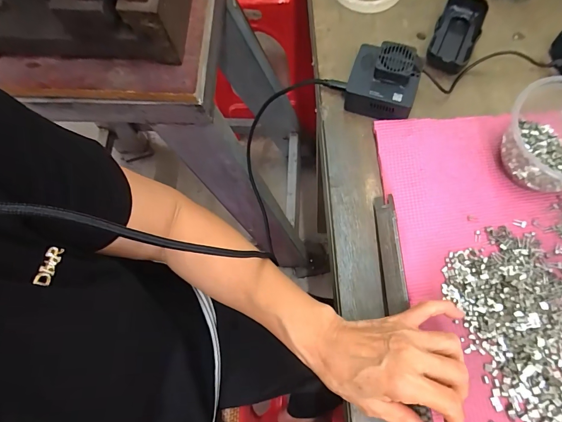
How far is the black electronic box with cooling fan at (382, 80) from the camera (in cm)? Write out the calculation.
Endpoints: (384, 41), (383, 119)
Actual size ≈ 9.1 cm
Size in pixels = √((384 - 383)² + (119 - 41)²) = 78 px
Focal length ≈ 330 px
Depth = focal length × actual size / size in pixels = 330 × 9.1 / 78 = 38.5 cm
